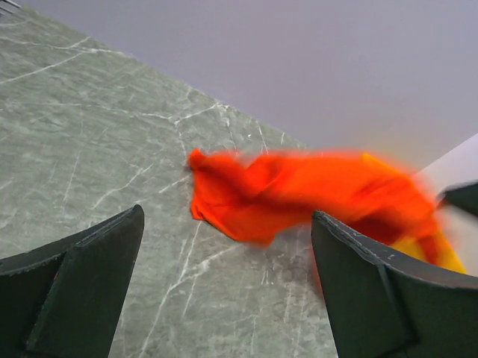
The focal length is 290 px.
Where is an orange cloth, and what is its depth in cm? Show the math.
Pixel: (243, 205)
Edges: (194, 188), (434, 212)
Span in pixels = √((434 - 194)² + (212 - 188)²) = 241 px
Physical span ≈ 36.6 cm
Distance = focal length × physical span / span in pixels = 290 × 36.6 / 241 = 44.0 cm
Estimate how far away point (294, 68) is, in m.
0.682
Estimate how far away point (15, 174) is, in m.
0.350
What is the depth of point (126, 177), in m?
0.437
